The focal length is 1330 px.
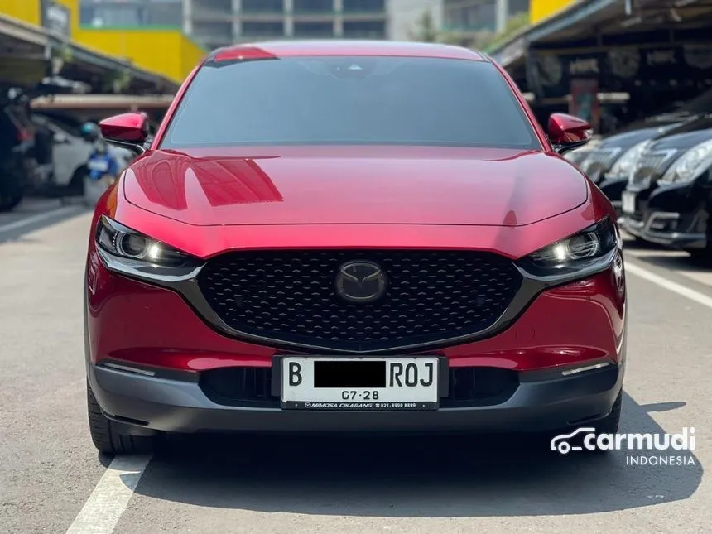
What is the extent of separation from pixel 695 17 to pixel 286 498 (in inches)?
793

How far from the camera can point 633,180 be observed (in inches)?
476

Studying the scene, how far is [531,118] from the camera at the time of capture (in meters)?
5.39

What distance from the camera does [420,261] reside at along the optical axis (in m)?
4.00

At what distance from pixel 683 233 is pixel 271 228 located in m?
7.40

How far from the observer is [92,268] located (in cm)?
427

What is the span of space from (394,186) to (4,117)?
16.4 m

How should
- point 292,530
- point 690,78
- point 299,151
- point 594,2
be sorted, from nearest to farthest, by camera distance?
point 292,530 < point 299,151 < point 594,2 < point 690,78

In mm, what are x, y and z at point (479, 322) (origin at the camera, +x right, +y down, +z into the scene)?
(372, 167, 4012)

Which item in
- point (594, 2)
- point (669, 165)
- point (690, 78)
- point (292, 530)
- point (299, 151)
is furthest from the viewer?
point (690, 78)

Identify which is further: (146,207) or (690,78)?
(690,78)

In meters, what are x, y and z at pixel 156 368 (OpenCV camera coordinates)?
(-0.61, 0.31, 4.06)

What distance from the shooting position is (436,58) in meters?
5.90

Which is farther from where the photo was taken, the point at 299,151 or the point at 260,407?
the point at 299,151

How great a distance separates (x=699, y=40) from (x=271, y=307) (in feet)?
72.1

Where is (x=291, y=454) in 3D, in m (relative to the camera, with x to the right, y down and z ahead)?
(-0.23, 0.66, 4.70)

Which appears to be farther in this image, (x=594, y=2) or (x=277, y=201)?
(x=594, y=2)

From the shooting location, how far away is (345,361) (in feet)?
13.0

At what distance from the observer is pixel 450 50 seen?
6082 mm

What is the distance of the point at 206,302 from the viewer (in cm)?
399

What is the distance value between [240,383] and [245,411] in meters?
0.09

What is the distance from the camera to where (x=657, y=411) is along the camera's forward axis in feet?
17.8

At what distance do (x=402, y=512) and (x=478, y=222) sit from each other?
91 cm
